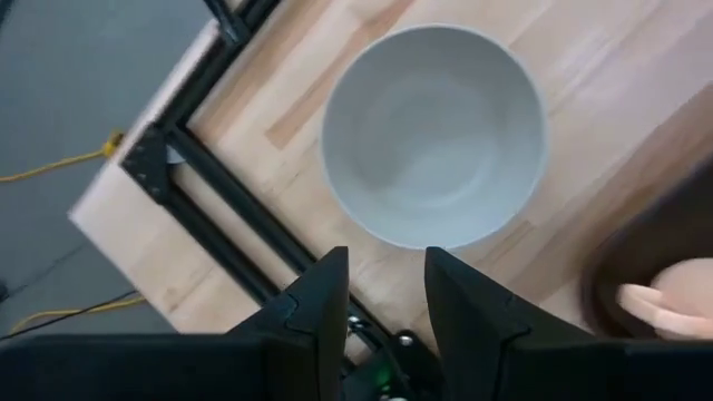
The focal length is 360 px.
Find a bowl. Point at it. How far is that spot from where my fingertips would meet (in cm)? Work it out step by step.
Where the fingertips would meet: pixel (392, 266), depth: about 11.0 cm
Bowl: pixel (435, 140), depth: about 34.0 cm
Ahead = object depth - fingertip depth = 34.0 - 11.0 = 23.0 cm
Right of the fingertips: about 6.2 cm
Down from the fingertips: about -7.8 cm
Total distance = sqrt(ahead^2 + right^2 + down^2) = sqrt(23.0^2 + 6.2^2 + (-7.8)^2) = 25.1 cm
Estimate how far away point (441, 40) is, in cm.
27.7
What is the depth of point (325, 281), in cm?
8.2
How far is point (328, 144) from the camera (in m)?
0.298
